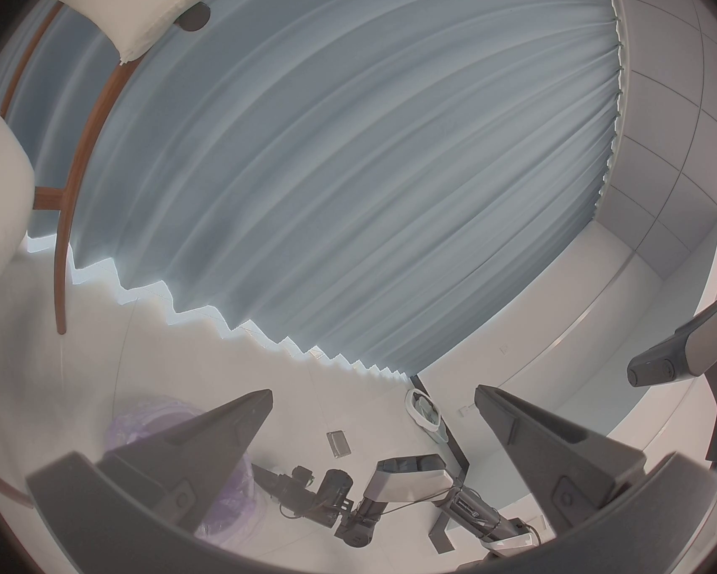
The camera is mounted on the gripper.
How far is pixel (302,298) from where the picture was taken? -> 873 millimeters.
Need depth of pixel (515,302) from the camera. -> 1952 millimeters.
camera to pixel (362,315) longer than camera to pixel (443,441)? Reply YES or NO. -> NO.
